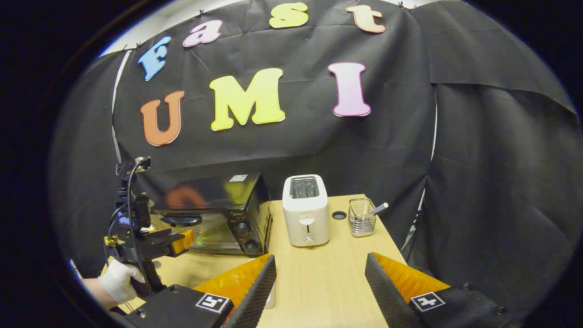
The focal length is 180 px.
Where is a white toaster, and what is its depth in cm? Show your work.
Location: (304, 200)
Opposite edges: (284, 212), (327, 208)
Size in pixels = sqrt((327 - 284)^2 + (212 - 208)^2) = 43 px
Real size ≈ 11.6 cm
Distance from the camera = focal length * real size / size in pixels = 180 * 11.6 / 43 = 48.6 cm
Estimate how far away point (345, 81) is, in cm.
68.0
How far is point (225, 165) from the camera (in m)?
0.813
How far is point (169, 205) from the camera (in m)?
0.408
